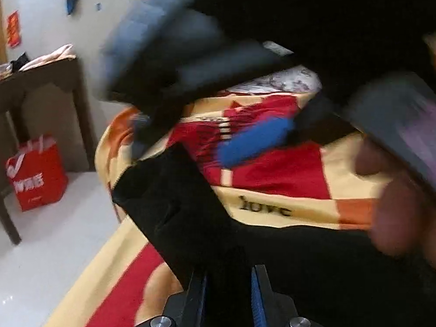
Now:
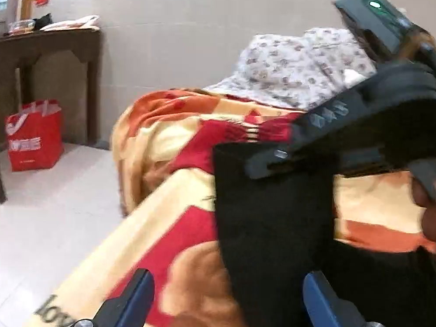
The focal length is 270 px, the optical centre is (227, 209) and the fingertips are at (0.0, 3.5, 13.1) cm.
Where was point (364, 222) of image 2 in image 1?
[359, 199]
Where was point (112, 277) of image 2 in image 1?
[91, 305]
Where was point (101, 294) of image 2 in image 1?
[81, 324]
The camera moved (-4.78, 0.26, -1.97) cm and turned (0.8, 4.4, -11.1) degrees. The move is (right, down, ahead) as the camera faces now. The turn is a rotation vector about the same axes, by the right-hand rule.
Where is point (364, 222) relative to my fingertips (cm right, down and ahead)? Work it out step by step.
Match in image 1: (359, 199)
Lens distortion: too large to triangulate
Depth by eye ≈ 31.9 cm
Right of the camera ≈ 17.7 cm
Down from the camera ≈ 1.7 cm
Offset = (right, down, depth) - fingertips = (17.7, 1.7, 31.9) - (0.0, 3.5, 13.1) = (17.7, -1.8, 18.8) cm
Would closing now pinch that exact spot? no
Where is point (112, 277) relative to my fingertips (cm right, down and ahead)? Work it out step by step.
Match in image 1: (91, 305)
Lens distortion: too large to triangulate
Depth by eye ≈ 20.4 cm
Right of the camera ≈ -9.5 cm
Down from the camera ≈ 5.6 cm
Offset = (right, down, depth) - fingertips = (-9.5, 5.6, 20.4) - (0.0, 3.5, 13.1) = (-9.5, 2.1, 7.3) cm
Would closing now pinch that exact spot? no
